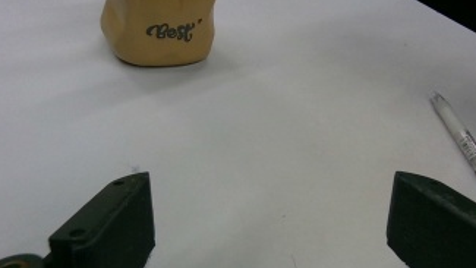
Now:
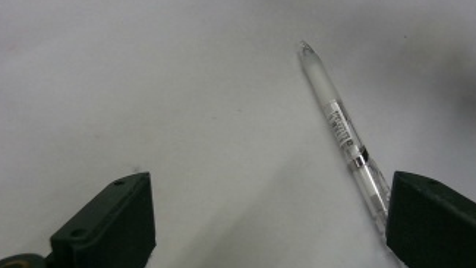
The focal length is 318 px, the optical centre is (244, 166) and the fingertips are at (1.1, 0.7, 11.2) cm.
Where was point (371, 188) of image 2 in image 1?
out of view
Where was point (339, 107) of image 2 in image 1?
[467, 135]
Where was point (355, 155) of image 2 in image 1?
out of view
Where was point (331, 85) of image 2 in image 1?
[461, 121]
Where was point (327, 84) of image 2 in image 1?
[457, 120]
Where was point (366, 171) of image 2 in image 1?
out of view
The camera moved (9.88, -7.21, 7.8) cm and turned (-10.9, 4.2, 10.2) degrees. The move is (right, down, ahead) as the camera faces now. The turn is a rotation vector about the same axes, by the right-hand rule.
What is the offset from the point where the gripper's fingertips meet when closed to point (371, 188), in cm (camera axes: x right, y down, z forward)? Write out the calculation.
In image 1: out of view, so can't triangulate
Depth: about 16.2 cm
Right of the camera = (x - centre x) * depth / focal length = (371 - 244) * 16.2 / 318 = 6.5 cm
Down from the camera = (y - centre y) * depth / focal length = (188 - 166) * 16.2 / 318 = 1.1 cm
From the fingertips = (right, down, depth) - fingertips = (6.5, 1.1, 16.2) - (1.1, 0.7, 11.2) = (5.4, 0.4, 5.0) cm
Between the fingers? no
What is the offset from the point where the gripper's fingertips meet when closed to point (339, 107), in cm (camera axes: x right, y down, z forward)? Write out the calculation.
In image 1: (467, 135)
Lens distortion: small
Corrected for the turn = (467, 135) rotated by (10.9, -4.2, -10.2) degrees = (429, 38)
Parallax in x = 429 - 339 = 90 px
Pixels from centre = 429 - 244 = 185 px
Depth = (focal length * move right - pixels from centre * move ahead) / parallax = (318 * 9.88 - 185 * 7.8) / 90 = (3141.84 - 1443) / 90 = 1698.84 / 90 = 18.9 cm
Right of the camera = (x - centre x) * depth / focal length = (339 - 244) * 18.9 / 318 = 5.6 cm
Down from the camera = (y - centre y) * depth / focal length = (107 - 166) * 18.9 / 318 = -3.5 cm
From the fingertips = (right, down, depth) - fingertips = (5.6, -3.5, 18.9) - (1.1, 0.7, 11.2) = (4.5, -4.2, 7.7) cm
Between the fingers? no
